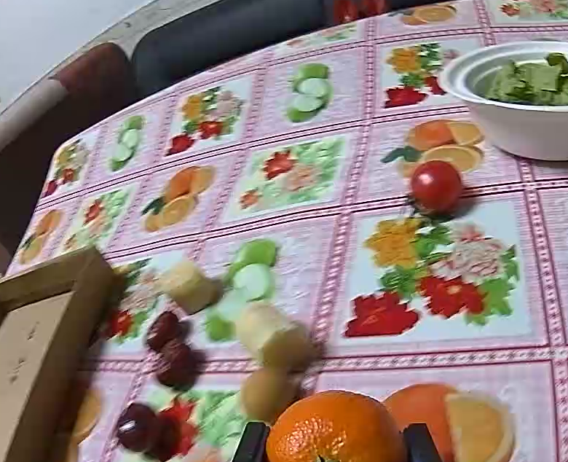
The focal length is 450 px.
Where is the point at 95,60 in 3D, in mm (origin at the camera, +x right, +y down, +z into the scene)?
(-803, -752, 1693)

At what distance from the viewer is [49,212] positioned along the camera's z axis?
56.1 cm

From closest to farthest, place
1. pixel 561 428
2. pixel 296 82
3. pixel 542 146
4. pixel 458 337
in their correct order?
pixel 561 428
pixel 458 337
pixel 542 146
pixel 296 82

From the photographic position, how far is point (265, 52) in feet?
1.684

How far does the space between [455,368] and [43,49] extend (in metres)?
2.394

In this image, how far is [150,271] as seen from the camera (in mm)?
362

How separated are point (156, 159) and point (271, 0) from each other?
3.697ft

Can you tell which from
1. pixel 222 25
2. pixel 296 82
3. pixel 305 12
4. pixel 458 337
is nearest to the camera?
pixel 458 337

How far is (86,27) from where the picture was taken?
1.807 meters

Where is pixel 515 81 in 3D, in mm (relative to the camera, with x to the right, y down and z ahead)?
(158, -114, 277)

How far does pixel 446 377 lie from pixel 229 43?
1.508 m

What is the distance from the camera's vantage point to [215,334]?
0.895 ft

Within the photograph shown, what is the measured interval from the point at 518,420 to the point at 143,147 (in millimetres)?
492

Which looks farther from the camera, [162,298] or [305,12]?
[305,12]

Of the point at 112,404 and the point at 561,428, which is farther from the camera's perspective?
the point at 112,404

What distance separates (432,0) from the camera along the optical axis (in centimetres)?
117.9

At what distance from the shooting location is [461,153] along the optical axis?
306 mm

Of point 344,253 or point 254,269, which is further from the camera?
point 254,269

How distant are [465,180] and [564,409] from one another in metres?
0.171

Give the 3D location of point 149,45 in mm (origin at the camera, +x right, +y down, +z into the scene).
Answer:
(-534, -746, 1613)

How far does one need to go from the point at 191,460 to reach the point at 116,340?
13.7cm

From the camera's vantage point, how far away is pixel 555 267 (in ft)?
0.664

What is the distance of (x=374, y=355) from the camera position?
0.693ft
